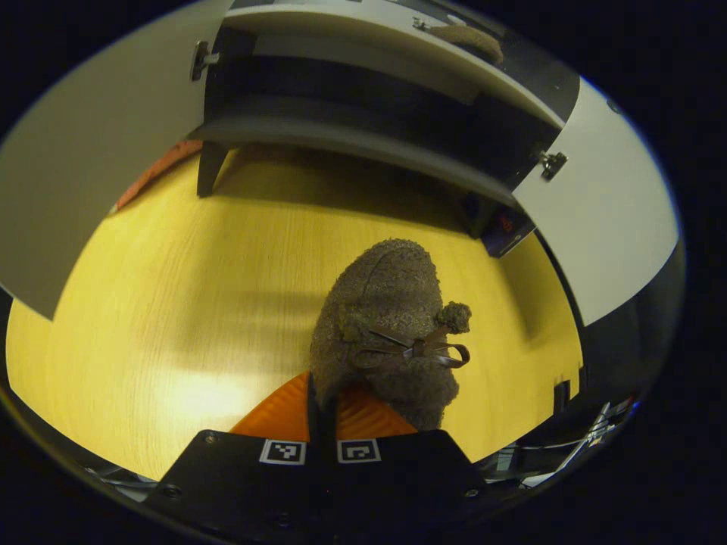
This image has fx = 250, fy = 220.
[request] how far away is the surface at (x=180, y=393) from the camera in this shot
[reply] About 0.121 m from the camera.
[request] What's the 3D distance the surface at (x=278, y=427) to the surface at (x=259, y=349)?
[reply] I'd say 0.102 m.
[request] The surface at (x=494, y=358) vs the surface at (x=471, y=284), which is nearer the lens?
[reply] It's the surface at (x=494, y=358).
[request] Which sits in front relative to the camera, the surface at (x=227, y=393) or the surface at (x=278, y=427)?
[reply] The surface at (x=278, y=427) is closest.
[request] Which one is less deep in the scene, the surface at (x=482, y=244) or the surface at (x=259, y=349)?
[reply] The closer one is the surface at (x=259, y=349).
